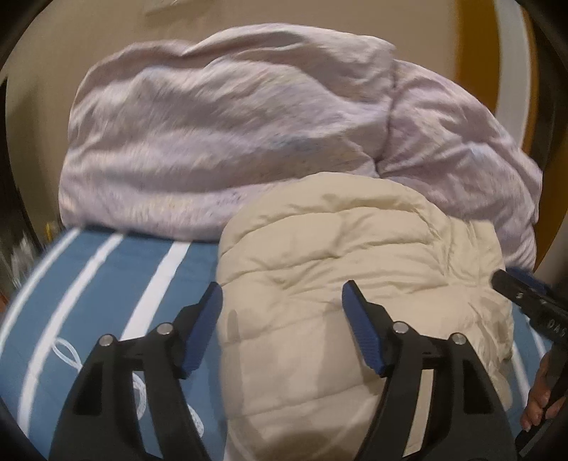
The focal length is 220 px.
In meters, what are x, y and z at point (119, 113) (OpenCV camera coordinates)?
(-0.259, -0.186, 0.234)

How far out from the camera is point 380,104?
0.270 m

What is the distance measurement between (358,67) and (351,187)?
208 millimetres

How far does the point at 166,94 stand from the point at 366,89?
0.292 meters

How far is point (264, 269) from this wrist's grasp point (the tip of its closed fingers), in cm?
2.6

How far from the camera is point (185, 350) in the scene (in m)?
0.068

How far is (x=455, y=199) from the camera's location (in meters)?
0.268

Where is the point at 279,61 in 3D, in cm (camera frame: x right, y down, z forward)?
(-0.4, -23.2, 23.1)

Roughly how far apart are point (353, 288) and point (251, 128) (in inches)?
9.19

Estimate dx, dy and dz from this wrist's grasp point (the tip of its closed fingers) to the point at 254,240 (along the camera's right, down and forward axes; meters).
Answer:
(-0.022, -0.027, 0.041)

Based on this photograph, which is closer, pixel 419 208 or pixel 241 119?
pixel 419 208

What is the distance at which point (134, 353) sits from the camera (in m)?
0.060

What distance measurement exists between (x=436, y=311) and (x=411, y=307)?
0.078 ft

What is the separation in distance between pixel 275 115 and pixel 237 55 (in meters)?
0.114

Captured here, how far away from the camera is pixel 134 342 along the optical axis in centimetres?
6.5

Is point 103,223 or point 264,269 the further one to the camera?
point 103,223

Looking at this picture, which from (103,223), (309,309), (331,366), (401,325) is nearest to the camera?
(401,325)

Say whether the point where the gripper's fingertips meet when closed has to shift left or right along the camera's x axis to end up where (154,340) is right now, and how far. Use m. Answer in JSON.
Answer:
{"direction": "left", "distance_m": 0.049}

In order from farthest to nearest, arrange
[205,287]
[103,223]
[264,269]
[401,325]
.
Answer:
[103,223] > [205,287] > [264,269] > [401,325]

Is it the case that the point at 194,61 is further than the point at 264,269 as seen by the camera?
Yes

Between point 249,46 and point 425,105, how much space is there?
0.277 meters

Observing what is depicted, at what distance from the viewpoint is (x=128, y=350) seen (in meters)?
0.060

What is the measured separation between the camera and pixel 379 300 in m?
0.132

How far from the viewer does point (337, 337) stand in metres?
0.115

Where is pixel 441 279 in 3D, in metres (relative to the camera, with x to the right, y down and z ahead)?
(0.140, 0.043, 0.152)

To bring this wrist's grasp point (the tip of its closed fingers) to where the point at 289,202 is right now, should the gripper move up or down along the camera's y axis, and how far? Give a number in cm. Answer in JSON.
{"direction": "up", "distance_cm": 6.0}

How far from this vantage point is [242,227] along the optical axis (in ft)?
0.625
